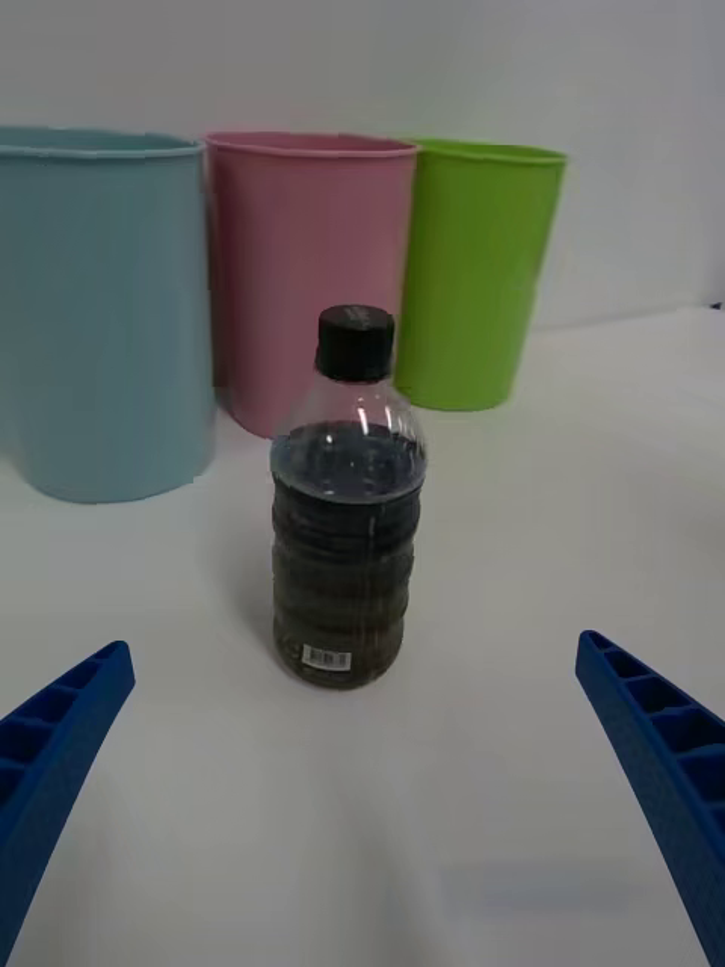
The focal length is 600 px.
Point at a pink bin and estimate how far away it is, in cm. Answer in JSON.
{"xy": [299, 274], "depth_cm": 42.8}
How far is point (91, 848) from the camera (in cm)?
23.0
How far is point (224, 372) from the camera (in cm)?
58.4
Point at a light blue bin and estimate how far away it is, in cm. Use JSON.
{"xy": [94, 319], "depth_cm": 35.7}
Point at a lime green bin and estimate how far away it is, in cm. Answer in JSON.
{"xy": [473, 274], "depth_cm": 50.6}
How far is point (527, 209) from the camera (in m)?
0.482
